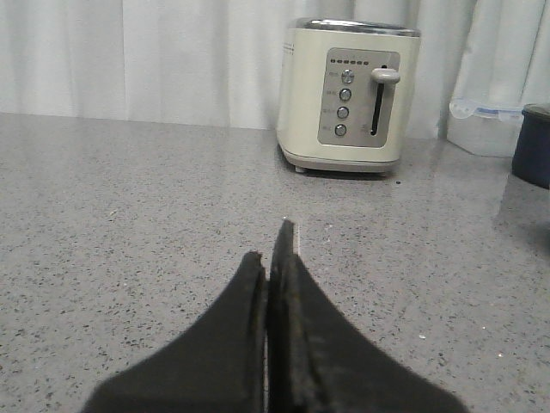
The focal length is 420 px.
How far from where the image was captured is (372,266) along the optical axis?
1.070ft

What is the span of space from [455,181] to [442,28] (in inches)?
12.20

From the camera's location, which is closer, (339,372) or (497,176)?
(339,372)

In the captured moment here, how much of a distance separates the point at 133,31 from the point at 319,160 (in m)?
0.408

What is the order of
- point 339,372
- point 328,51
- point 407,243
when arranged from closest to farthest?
point 339,372
point 407,243
point 328,51

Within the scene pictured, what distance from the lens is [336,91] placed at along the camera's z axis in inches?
18.89

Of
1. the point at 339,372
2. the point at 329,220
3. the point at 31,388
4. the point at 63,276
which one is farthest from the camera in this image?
the point at 329,220

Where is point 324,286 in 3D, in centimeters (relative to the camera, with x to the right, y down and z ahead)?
(3.4, 6.9, 29.4)

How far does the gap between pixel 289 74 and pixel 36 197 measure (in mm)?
314

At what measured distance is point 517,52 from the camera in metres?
0.748

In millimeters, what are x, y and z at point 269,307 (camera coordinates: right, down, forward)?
(-2, 30, 106)

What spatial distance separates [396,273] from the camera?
319 mm

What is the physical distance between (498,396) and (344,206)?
24.2 centimetres

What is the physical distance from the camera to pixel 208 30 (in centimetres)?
70.2

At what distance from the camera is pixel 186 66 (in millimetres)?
721

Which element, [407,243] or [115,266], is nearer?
[115,266]

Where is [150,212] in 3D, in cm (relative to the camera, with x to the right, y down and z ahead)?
(-11.6, 2.4, 39.1)

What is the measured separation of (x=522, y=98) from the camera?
2.554ft

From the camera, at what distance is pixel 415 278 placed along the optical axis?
314 millimetres

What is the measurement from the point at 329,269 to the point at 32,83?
0.651m

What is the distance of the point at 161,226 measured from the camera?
36.5cm

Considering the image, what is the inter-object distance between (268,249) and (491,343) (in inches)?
6.49

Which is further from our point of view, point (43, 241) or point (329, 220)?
point (329, 220)
